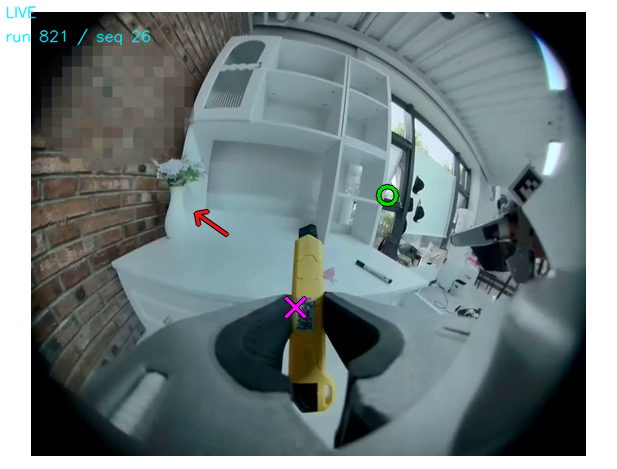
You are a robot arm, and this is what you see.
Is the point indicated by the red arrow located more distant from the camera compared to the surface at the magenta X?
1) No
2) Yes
2) Yes
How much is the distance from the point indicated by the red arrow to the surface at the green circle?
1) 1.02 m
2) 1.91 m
2) 1.91 m
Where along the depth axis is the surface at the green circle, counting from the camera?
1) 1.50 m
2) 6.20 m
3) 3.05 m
1) 1.50 m
